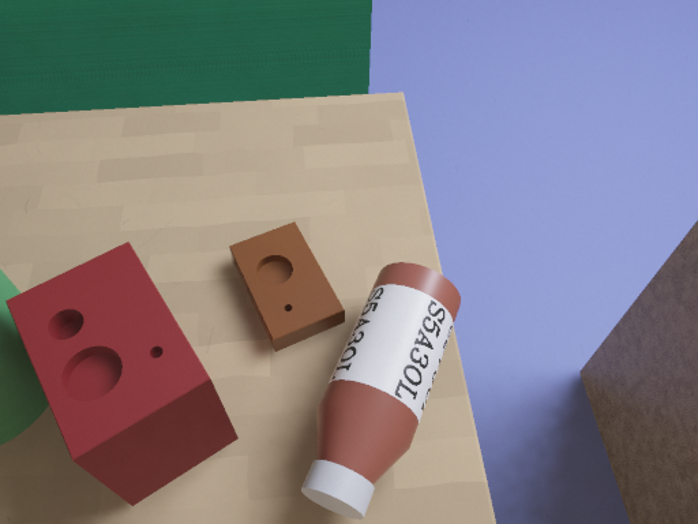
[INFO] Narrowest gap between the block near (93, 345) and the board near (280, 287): 4.0 centimetres
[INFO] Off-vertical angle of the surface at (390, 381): 75°
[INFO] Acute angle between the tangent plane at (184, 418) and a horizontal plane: 90°
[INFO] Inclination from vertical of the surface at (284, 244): 90°
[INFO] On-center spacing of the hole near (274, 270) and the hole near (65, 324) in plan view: 10.4 centimetres
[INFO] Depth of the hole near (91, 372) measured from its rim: 0.7 centimetres
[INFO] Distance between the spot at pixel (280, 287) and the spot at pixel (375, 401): 10.0 centimetres
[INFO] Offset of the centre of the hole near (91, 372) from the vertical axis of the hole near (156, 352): 2.6 centimetres
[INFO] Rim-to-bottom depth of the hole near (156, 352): 0.5 centimetres
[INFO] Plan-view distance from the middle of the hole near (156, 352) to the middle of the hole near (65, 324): 4.3 centimetres
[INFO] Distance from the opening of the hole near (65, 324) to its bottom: 1.0 centimetres
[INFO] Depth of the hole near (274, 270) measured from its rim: 0.6 centimetres
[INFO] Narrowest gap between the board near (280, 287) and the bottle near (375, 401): 1.3 centimetres
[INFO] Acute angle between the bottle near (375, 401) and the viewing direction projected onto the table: 22°
